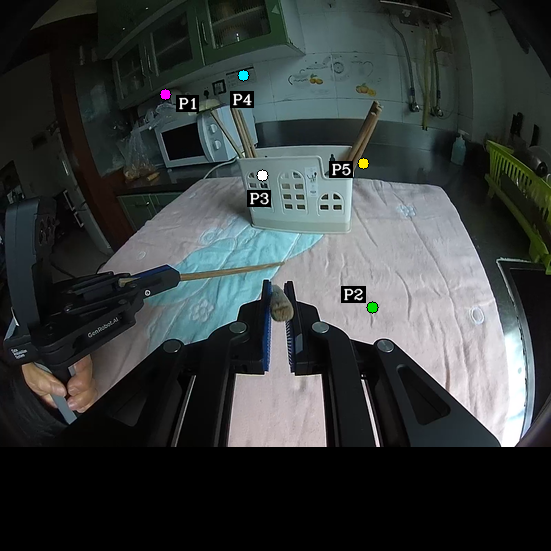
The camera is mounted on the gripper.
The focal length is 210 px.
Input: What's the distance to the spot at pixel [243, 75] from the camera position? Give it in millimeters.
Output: Roughly 910 mm
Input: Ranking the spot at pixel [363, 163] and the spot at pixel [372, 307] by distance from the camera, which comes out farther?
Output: The spot at pixel [363, 163]
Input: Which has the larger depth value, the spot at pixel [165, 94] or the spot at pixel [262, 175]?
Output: The spot at pixel [165, 94]
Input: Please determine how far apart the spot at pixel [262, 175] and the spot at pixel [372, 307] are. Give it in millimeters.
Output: Roughly 266 mm
